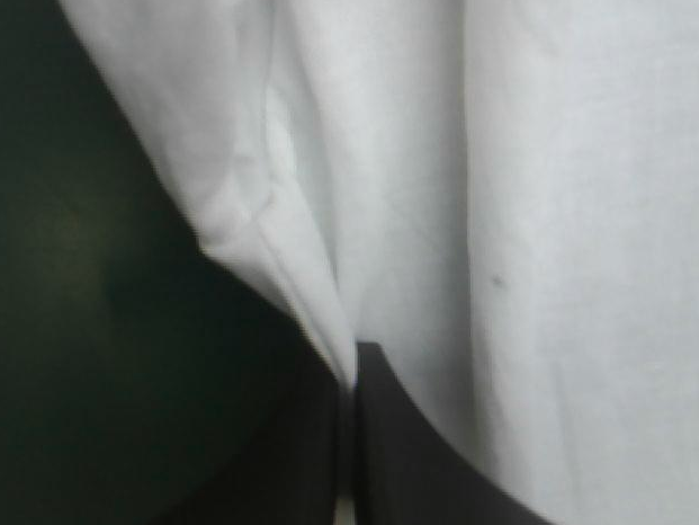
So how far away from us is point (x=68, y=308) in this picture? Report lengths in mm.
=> 120
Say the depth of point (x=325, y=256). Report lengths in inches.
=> 4.6
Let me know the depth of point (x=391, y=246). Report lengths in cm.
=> 11.6
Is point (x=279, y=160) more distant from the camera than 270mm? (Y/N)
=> N
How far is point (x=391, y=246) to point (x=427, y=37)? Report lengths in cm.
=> 4.1
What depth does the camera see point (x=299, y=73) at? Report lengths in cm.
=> 10.5
